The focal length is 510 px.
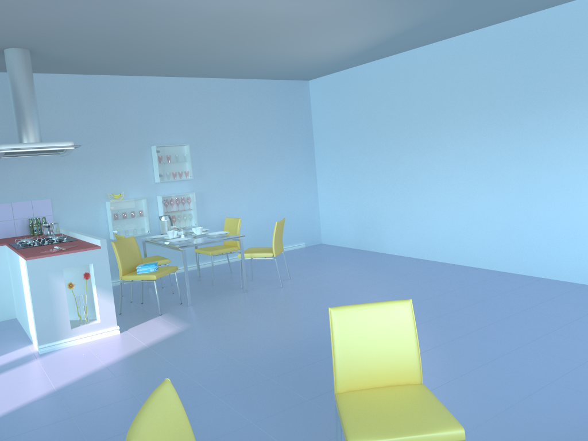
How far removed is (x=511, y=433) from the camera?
7.53 ft

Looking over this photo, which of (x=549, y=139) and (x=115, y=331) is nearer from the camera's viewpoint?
(x=115, y=331)

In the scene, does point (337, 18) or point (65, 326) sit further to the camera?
point (337, 18)

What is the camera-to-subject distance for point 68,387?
10.6ft

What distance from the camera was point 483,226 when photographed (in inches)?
211

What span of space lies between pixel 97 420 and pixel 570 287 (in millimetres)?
3914

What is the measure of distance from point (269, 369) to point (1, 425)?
1.53m

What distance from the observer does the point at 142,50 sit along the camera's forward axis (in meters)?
4.96

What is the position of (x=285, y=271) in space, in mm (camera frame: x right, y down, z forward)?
(-100, 618, 6124)

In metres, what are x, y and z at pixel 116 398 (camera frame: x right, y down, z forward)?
(-1.05, 1.05, 3.01)

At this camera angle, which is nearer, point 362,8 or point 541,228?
point 362,8

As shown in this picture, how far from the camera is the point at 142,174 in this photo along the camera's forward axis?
6.31 meters

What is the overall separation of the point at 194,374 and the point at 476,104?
393cm

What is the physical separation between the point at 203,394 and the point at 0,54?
12.3ft

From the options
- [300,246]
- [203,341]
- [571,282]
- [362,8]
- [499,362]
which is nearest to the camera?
[499,362]

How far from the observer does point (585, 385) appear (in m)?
2.69

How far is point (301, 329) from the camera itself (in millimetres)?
3960

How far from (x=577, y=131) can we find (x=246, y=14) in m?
3.03

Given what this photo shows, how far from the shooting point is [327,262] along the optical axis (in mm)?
6460

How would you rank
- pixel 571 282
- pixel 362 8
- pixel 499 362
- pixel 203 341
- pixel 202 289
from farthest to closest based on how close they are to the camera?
1. pixel 202 289
2. pixel 571 282
3. pixel 362 8
4. pixel 203 341
5. pixel 499 362

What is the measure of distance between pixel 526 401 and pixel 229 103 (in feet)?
17.9

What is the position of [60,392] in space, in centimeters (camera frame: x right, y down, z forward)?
(-145, 107, 317)

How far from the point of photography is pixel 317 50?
5.63 m
